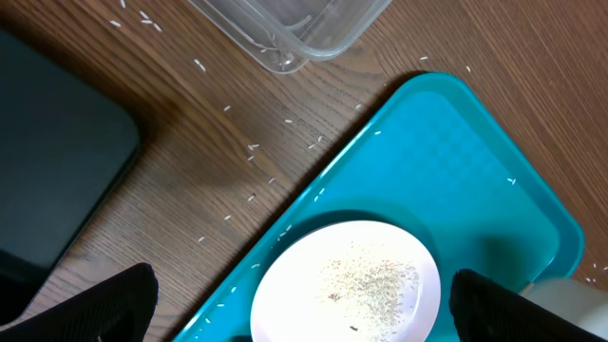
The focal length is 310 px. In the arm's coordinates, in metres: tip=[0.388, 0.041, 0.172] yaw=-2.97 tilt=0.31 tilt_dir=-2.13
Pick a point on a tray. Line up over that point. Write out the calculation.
Tray: pixel (431, 174)
Spot straight below the gripper: (259, 165)
Offset right in the picture: about 0.163 m
Offset up in the picture: about -0.013 m
Picture right, in the arm's axes = (cos(yaw), sin(yaw)) = (cos(-2.97), sin(-2.97)) = (-0.985, -0.171)
Picture up, in the arm's axes = (-sin(yaw), cos(yaw)) = (0.171, -0.985)
Move = offset right * picture right + offset up * picture up = 0.163 * (-0.985, -0.171) + (-0.013) * (0.171, -0.985) = (-0.163, -0.015) m
New position = tip + move = (0.388, 0.041) + (-0.163, -0.015) = (0.225, 0.026) m
Length of the move = sqrt((-0.163)^2 + (-0.015)^2) = 0.164 m
Lined up already (within 0.02 m)? 0.164 >= 0.02, so no
